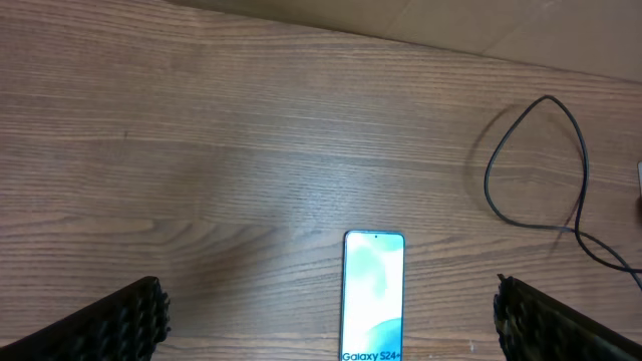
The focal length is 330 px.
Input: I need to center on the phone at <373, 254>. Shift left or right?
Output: Should be right.
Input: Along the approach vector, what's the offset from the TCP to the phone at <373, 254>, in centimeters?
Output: 24 cm ahead.
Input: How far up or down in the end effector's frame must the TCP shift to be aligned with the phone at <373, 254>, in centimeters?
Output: You'd move 18 cm down.
